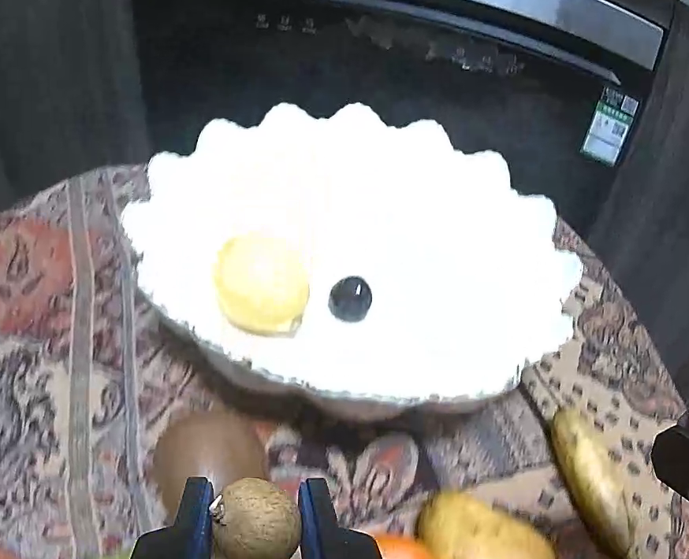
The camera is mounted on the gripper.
camera-to-small round tan fruit at pixel (259,524) distance: 10cm.
the small dark berry at pixel (350,300)-the banana at pixel (593,485) closer to camera: The banana.
the yellow fruit at pixel (262,284) depth (from camera): 26cm.
the spot at pixel (498,485) camera range: 24cm.
the spot at pixel (124,433) depth estimate: 23cm.
